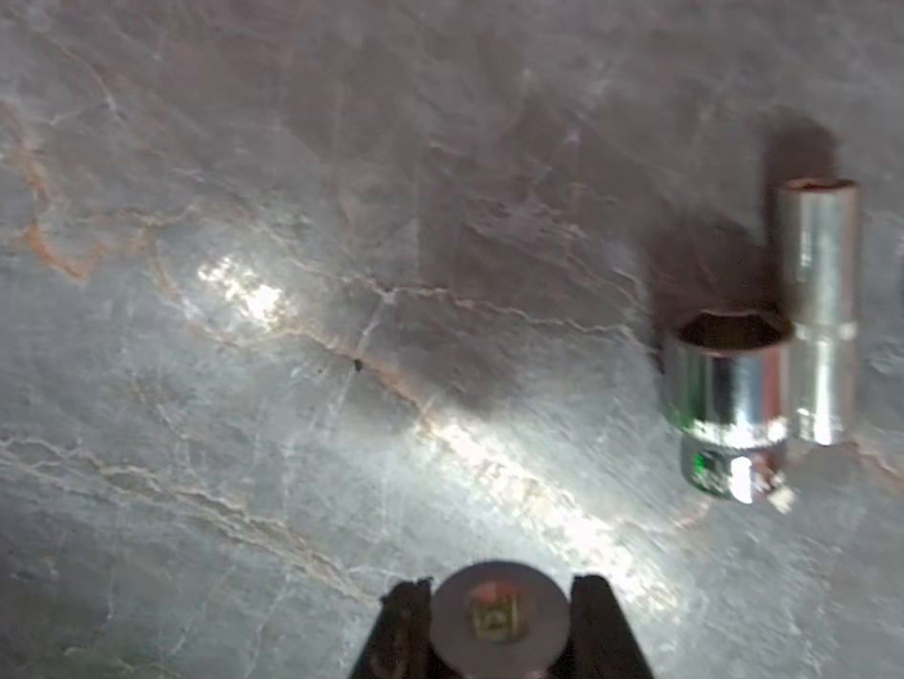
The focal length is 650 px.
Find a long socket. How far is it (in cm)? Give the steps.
Position in the image: (816, 203)
Edges: (818, 178), (818, 445)
Size in the image = 445 - 178 = 267 px
Actual size ~ 5.0 cm
Distance = focal length * actual size / size in the image = 650 * 5.0 / 267 = 12.2 cm
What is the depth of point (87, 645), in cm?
14.7
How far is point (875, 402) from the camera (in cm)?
14.2
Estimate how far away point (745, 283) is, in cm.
13.5
